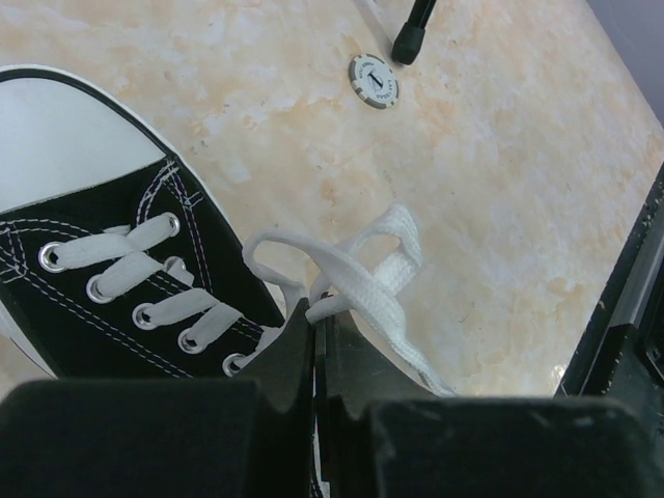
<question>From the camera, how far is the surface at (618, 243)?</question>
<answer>around 17.1 inches</answer>
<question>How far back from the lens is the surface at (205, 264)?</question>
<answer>around 7.0 inches</answer>
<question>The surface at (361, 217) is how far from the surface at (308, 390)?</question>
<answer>around 7.6 inches</answer>
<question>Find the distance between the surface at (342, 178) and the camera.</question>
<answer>around 10.5 inches</answer>
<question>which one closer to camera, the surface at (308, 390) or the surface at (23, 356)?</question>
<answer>the surface at (308, 390)</answer>
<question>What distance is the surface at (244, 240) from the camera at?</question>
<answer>around 8.7 inches</answer>
